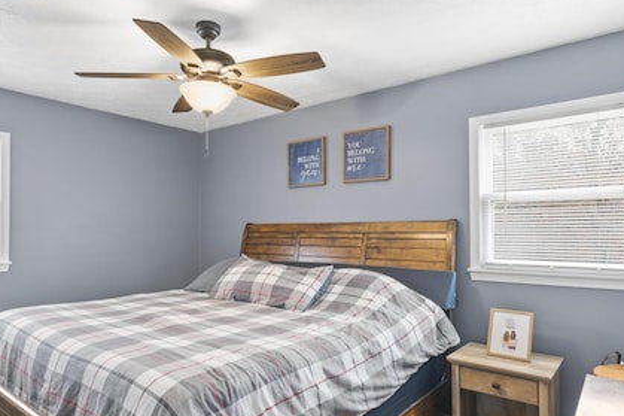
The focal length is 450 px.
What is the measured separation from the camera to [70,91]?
11.6 feet

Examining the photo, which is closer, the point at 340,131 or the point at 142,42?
the point at 142,42

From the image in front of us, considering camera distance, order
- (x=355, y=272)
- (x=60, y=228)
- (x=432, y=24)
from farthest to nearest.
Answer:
(x=60, y=228), (x=355, y=272), (x=432, y=24)

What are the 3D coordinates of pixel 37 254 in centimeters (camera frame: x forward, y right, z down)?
(359, -230, 39)

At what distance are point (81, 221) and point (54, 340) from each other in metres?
2.20

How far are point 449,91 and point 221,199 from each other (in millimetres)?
2579

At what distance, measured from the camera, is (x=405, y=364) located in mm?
2489

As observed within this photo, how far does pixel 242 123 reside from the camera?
4641 millimetres

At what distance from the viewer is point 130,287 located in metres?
4.26

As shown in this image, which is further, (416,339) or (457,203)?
(457,203)

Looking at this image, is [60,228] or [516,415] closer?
[516,415]

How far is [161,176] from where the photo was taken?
4596mm

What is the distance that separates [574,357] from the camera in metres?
2.73

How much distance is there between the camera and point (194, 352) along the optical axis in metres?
1.81

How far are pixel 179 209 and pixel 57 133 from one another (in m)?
1.44

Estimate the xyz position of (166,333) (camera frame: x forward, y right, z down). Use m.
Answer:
(2.16, -0.73, 0.62)

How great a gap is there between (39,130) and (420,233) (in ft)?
10.5

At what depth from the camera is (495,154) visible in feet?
10.2

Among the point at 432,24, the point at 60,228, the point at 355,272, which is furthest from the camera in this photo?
the point at 60,228

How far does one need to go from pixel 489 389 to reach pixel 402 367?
548mm

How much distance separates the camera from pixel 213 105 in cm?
243

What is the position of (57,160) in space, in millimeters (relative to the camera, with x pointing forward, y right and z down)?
(3745, -2208, -409)

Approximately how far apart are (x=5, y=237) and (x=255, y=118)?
2.43 meters
